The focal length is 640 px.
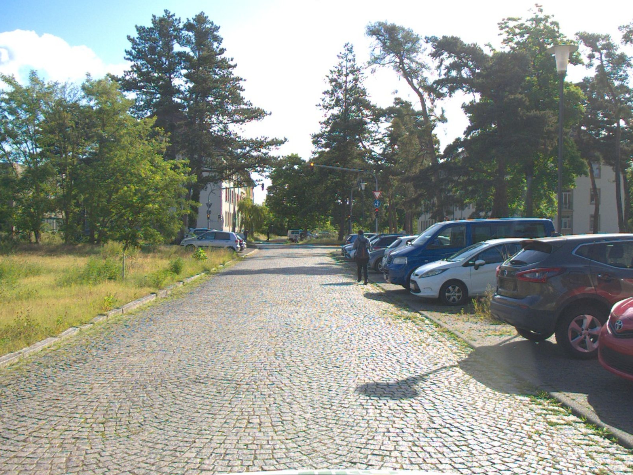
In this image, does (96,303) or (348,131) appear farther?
(348,131)

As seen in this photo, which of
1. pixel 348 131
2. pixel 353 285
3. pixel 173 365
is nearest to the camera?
pixel 173 365

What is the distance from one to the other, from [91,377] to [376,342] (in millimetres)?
3891

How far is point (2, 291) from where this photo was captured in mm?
14171

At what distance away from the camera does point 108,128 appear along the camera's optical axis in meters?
39.9

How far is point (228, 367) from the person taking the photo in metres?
7.15

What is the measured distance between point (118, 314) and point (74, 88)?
3051cm

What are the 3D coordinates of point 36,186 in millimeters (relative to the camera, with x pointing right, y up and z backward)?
(-15269, 2650, -34817)

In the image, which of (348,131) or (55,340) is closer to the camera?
(55,340)

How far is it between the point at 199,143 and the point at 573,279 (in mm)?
51573

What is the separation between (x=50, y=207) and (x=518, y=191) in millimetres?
37888

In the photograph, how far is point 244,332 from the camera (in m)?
9.60

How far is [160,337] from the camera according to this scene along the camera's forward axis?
9.46m

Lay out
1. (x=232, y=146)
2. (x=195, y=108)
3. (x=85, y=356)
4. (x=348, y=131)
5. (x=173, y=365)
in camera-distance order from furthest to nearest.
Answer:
1. (x=348, y=131)
2. (x=232, y=146)
3. (x=195, y=108)
4. (x=85, y=356)
5. (x=173, y=365)

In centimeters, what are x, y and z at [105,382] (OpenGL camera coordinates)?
(-216, -142, -656)

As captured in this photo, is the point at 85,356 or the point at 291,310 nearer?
the point at 85,356

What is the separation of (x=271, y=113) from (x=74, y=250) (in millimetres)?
30975

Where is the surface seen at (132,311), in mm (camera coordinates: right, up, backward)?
(-3710, -1418, -12871)

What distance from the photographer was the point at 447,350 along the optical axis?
904 centimetres

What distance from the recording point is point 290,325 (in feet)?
34.5

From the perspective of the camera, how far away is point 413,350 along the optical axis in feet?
28.6

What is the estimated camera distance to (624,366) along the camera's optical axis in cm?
654

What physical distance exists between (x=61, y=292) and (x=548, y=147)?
1435 inches
